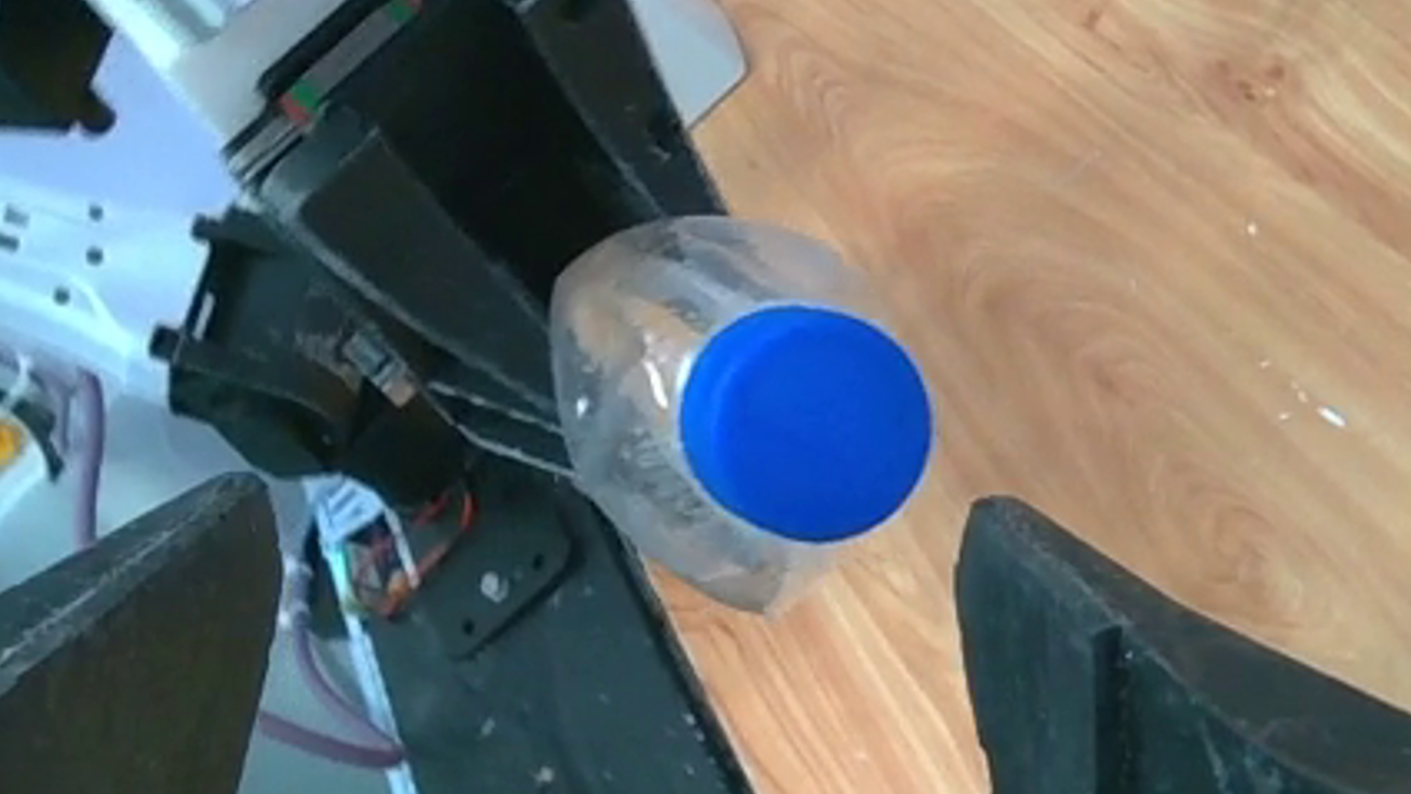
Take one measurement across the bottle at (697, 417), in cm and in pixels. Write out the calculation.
Physical size ≈ 5.7 cm
Opposite edges: (594, 502), (861, 284)
Size in pixels = √((861 - 594)² + (502 - 284)²) = 345 px
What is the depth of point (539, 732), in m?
0.528
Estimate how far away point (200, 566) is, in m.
0.127
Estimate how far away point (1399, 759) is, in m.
0.076
